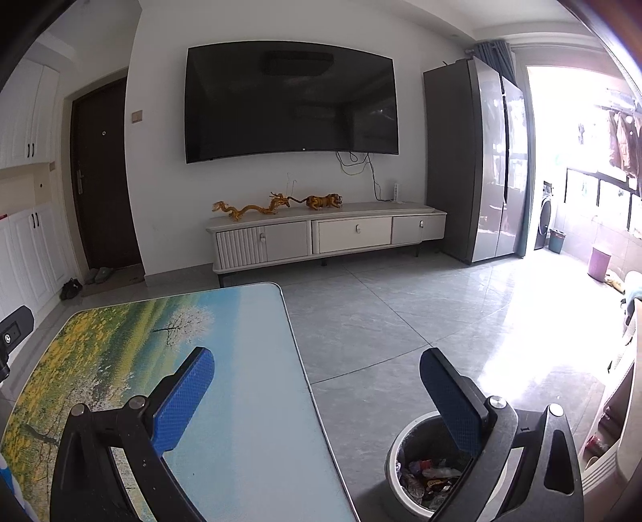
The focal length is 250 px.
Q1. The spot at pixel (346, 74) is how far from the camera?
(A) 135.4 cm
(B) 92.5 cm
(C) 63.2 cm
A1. (A) 135.4 cm

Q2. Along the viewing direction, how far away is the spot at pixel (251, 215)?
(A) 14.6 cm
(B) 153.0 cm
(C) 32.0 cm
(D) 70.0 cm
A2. (B) 153.0 cm

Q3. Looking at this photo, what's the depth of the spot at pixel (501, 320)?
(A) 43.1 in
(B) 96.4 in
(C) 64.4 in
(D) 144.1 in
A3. (A) 43.1 in

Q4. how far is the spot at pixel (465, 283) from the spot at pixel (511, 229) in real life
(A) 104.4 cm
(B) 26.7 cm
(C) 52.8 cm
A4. (A) 104.4 cm

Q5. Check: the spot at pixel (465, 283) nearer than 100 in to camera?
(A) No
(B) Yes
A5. (B) Yes

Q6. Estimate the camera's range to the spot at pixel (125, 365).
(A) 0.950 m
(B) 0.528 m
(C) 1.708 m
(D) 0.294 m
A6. (D) 0.294 m

